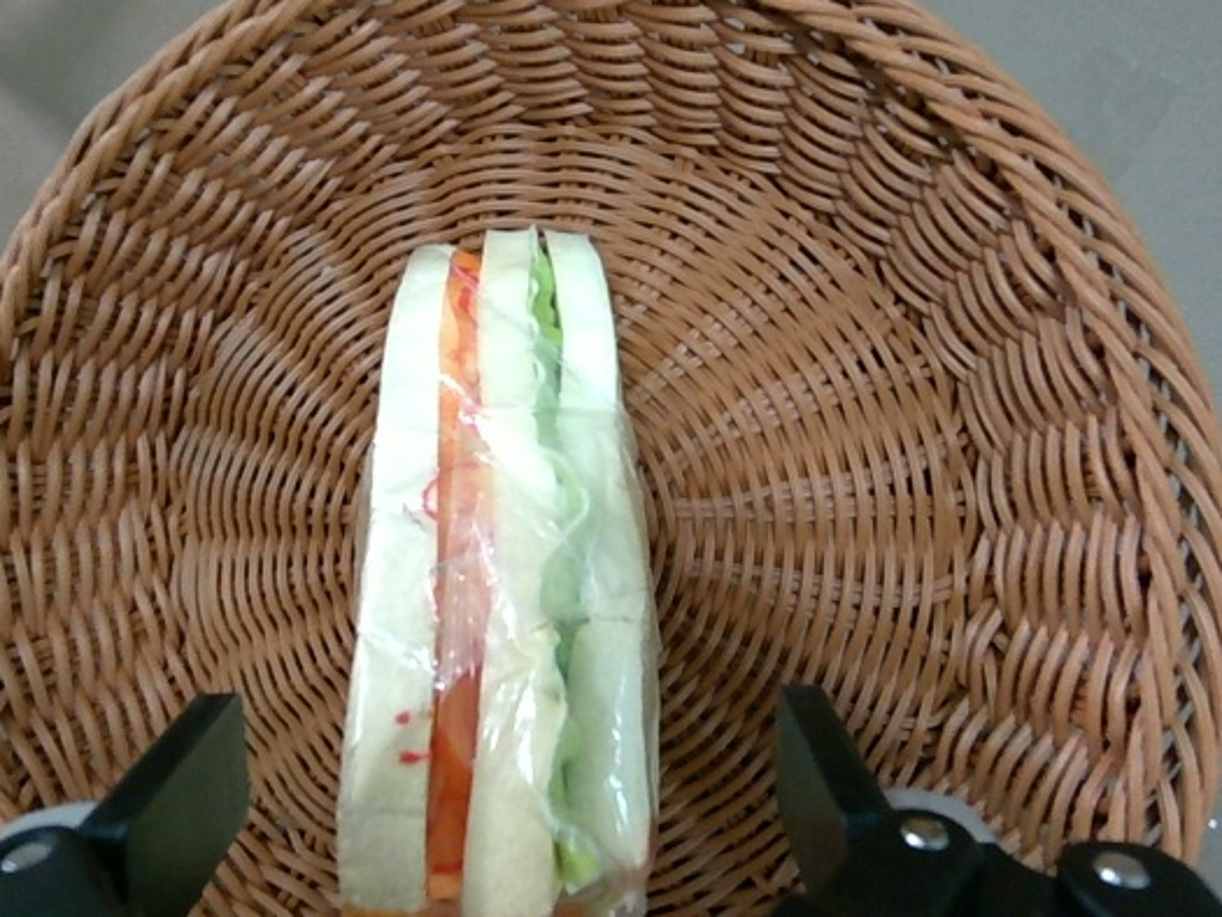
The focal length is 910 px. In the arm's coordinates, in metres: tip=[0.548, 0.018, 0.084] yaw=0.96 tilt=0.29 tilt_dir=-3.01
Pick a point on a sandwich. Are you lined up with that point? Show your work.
Sandwich: at (496, 613)
Spot straight below the gripper: (505, 660)
Gap right in the picture ≈ 0.004 m
Gap up in the picture ≈ 0.012 m
Picture right, in the arm's axes = (cos(yaw), sin(yaw)) = (cos(0.96), sin(0.96)) = (0.574, 0.819)
Picture up, in the arm's axes = (-sin(yaw), cos(yaw)) = (-0.819, 0.574)
Move = gap right × picture right + gap up × picture up = 0.004 × (0.574, 0.819) + 0.012 × (-0.819, 0.574) = (-0.008, 0.010) m
Target = tip + move = (0.548, 0.018) + (-0.008, 0.010) = (0.540, 0.028) m
Length of the move = √((-0.008)² + 0.010²) = 0.013 m
Lined up (within 0.02 m)? 0.013 < 0.02, so yes
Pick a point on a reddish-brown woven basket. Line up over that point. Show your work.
Reddish-brown woven basket: at (939, 382)
Spot straight below the gripper: (505, 660)
Gap right in the picture ≈ 0.090 m
Gap up in the picture ≈ 0.051 m
Picture right, in the arm's axes = (cos(yaw), sin(yaw)) = (cos(0.96), sin(0.96)) = (0.574, 0.819)
Picture up, in the arm's axes = (-sin(yaw), cos(yaw)) = (-0.819, 0.574)
Move = gap right × picture right + gap up × picture up = 0.090 × (0.574, 0.819) + 0.051 × (-0.819, 0.574) = (0.010, 0.103) m
Target = tip + move = (0.548, 0.018) + (0.010, 0.103) = (0.558, 0.121) m
Length of the move = √(0.010² + 0.103²) = 0.103 m
Lined up before moving (within 0.02 m)? 0.103 ≥ 0.02, so no
